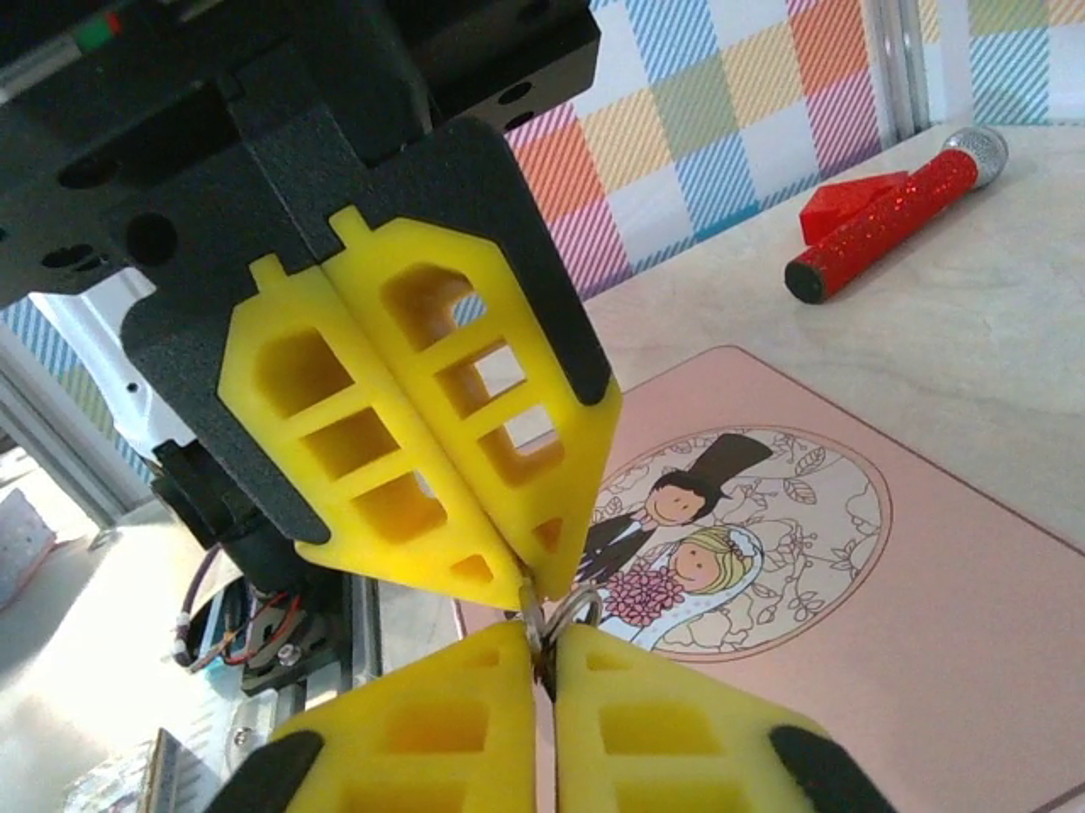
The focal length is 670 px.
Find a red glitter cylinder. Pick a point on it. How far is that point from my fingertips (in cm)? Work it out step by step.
Where the fingertips would meet: at (545, 659), depth ≈ 9.3 cm
Red glitter cylinder: at (838, 258), depth ≈ 50.1 cm
Ahead = object depth − fingertip depth = 50.1 − 9.3 = 40.8 cm
Right of the fingertips ≈ 22.8 cm
Down from the fingertips ≈ -14.9 cm
Total distance = √(ahead² + right² + down²) = √(40.8² + 22.8² + (-14.9)²) = 49.1 cm
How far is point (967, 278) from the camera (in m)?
0.463
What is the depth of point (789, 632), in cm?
19.6
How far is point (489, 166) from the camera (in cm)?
7.6
